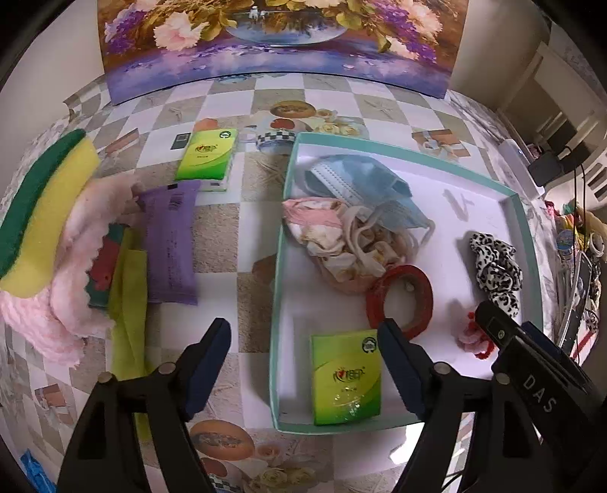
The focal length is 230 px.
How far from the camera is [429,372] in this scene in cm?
6.9

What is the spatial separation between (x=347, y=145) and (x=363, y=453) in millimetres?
272

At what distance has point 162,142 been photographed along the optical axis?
8.35 inches

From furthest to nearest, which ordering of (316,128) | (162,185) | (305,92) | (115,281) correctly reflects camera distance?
(305,92) > (316,128) > (162,185) > (115,281)

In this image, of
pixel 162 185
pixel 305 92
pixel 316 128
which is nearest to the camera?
pixel 162 185

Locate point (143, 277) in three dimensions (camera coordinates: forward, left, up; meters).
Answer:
(0.144, 0.119, -0.013)

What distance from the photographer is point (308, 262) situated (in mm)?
179

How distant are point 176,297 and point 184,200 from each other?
0.07 meters

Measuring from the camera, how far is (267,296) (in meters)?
0.17

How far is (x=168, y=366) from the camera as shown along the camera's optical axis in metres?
0.07

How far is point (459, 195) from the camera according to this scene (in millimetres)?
217

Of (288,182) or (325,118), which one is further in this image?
(325,118)

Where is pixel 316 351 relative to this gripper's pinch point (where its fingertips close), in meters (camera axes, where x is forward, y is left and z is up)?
(0.008, -0.009, -0.023)

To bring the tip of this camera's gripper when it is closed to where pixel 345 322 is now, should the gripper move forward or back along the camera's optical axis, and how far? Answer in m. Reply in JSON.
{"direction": "forward", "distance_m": 0.038}

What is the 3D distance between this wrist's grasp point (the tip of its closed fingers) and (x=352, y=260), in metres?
0.05

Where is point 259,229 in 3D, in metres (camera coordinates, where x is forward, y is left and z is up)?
(0.188, 0.035, 0.026)

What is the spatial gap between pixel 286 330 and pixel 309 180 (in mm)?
116

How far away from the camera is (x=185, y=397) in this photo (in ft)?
0.20

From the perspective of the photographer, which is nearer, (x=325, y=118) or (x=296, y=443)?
(x=296, y=443)

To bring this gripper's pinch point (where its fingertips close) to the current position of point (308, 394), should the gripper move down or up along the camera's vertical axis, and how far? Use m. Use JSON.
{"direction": "down", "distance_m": 0.064}

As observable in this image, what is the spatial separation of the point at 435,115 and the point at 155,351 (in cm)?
45.1

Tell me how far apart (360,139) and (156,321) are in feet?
0.78

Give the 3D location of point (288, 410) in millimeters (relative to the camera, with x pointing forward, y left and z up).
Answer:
(146, 11, -111)

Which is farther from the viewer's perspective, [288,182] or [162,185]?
[162,185]

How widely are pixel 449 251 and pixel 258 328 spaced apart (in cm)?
18.7

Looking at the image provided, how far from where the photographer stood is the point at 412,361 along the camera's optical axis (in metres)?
0.07

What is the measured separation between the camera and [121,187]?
4.16 inches
